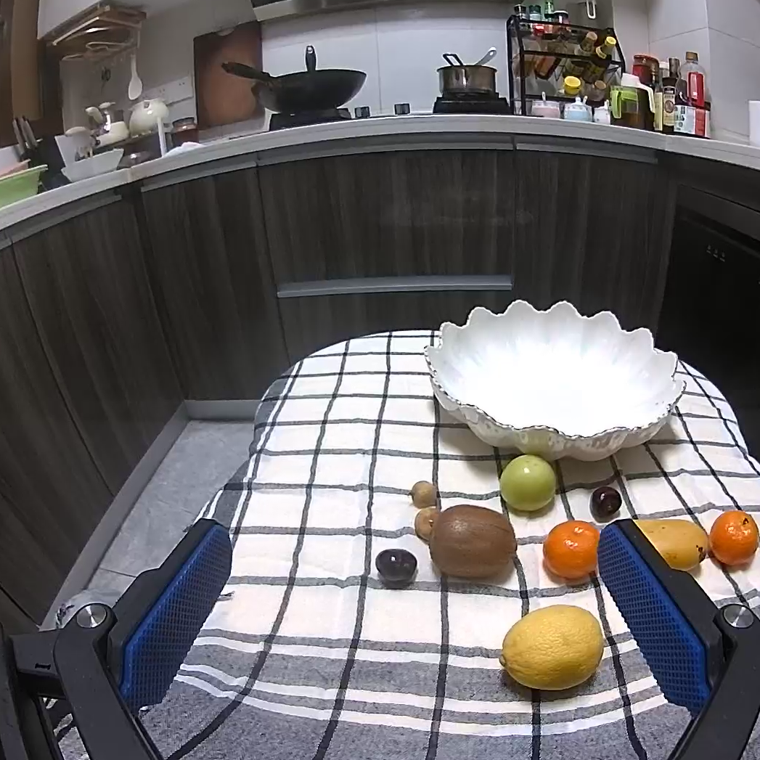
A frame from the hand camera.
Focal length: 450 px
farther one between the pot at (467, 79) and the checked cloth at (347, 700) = pot
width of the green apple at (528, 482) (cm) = 4.8
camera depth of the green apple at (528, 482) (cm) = 35.3
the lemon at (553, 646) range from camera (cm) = 21.2
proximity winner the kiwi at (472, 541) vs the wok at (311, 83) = kiwi
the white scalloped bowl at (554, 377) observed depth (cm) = 54.2
